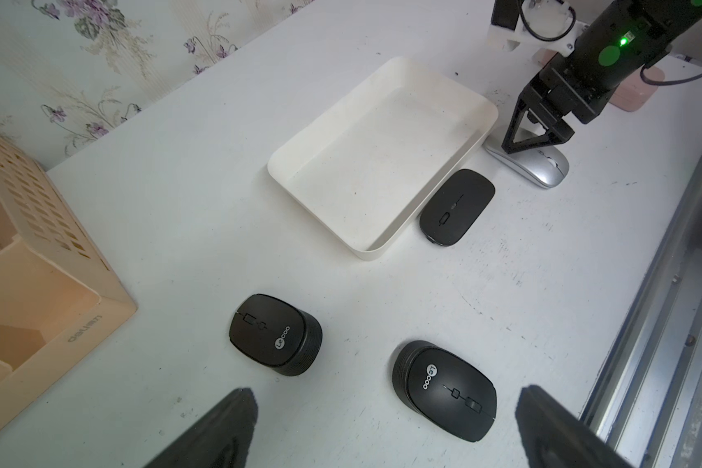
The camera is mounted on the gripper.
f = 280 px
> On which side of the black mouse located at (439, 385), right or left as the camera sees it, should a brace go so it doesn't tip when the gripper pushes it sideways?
right
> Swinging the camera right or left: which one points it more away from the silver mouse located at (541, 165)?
left
